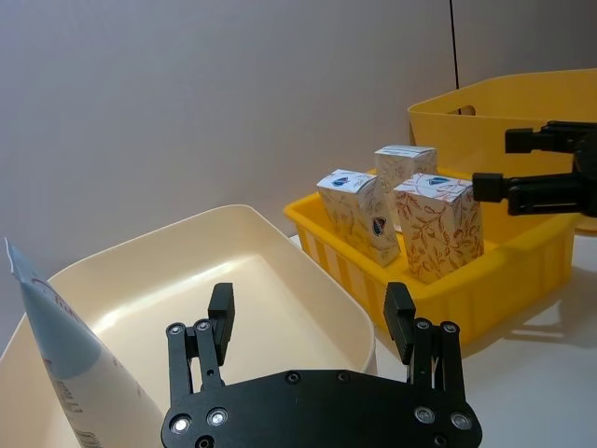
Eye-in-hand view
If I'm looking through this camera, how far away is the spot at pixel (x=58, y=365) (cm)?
In this image, the depth of the spot at pixel (x=58, y=365) is roughly 18 centimetres.

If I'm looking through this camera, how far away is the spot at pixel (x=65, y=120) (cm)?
In this image, the depth of the spot at pixel (x=65, y=120) is roughly 38 centimetres.

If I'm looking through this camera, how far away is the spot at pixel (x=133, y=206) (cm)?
In this image, the depth of the spot at pixel (x=133, y=206) is roughly 44 centimetres.

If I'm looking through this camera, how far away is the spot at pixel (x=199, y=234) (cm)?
In this image, the depth of the spot at pixel (x=199, y=234) is roughly 47 centimetres.

